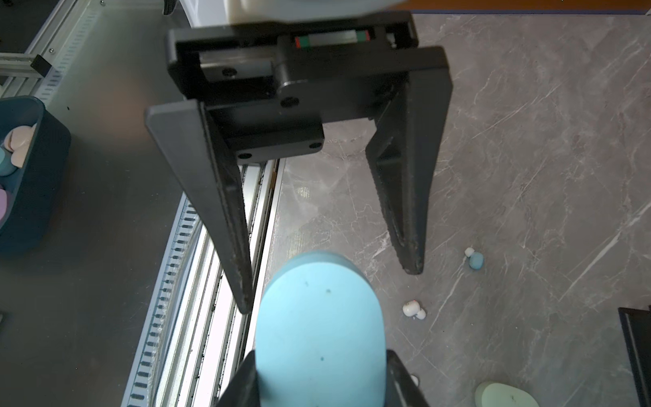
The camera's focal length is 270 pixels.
Of pixel (69, 226) and pixel (268, 92), which lies nearer to the camera? Use a full sentence.
Checking pixel (69, 226) against pixel (268, 92), the one with less depth is pixel (268, 92).

Of the small white earbud near (413, 309) and the pale blue oval charging case near (320, 352), which lies nearer to the camera? Use a full sentence.
Checking the small white earbud near (413, 309) against the pale blue oval charging case near (320, 352), the one with less depth is the pale blue oval charging case.

Of pixel (394, 20) and the grey marble-patterned tabletop near (572, 143), which lies nearer to the camera? Use a full sentence.
Checking pixel (394, 20) against the grey marble-patterned tabletop near (572, 143), the one with less depth is pixel (394, 20).

Of pixel (443, 213) and pixel (604, 19), which lies nearer to the camera? Use a full sentence.
Checking pixel (443, 213) against pixel (604, 19), the one with less depth is pixel (443, 213).

Of pixel (49, 132) and pixel (335, 43), which lies nearer to the camera? Use a full sentence.
Checking pixel (49, 132) against pixel (335, 43), the one with less depth is pixel (335, 43).

